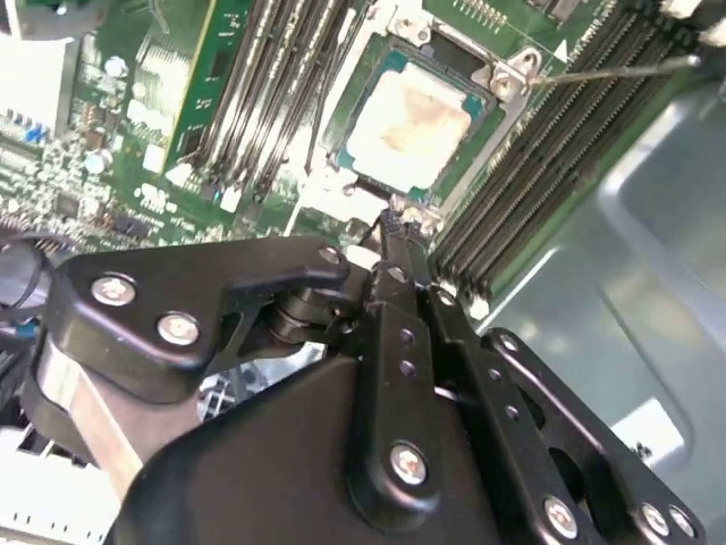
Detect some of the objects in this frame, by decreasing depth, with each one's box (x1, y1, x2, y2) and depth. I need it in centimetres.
- green motherboard: [0, 0, 618, 251]; 17.1 cm
- green RAM module: [164, 0, 253, 170]; 15.6 cm

